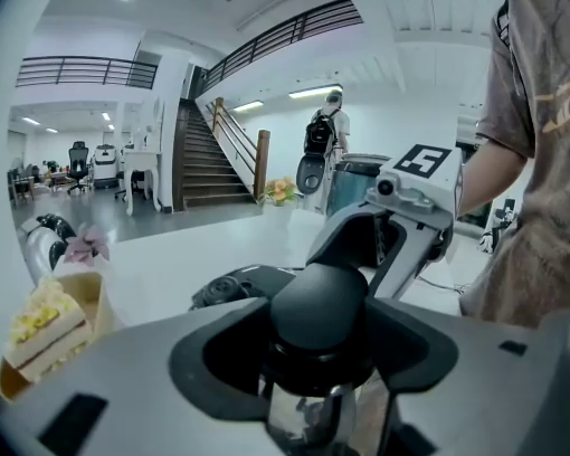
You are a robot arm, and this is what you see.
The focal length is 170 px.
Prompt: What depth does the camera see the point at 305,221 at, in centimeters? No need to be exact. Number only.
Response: 60

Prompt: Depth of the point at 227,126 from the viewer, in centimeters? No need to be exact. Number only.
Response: 345

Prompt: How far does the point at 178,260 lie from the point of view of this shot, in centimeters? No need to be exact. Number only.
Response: 30

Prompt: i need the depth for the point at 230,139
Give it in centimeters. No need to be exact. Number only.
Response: 338

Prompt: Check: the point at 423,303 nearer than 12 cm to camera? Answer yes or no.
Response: no

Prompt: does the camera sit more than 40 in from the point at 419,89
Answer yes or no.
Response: yes

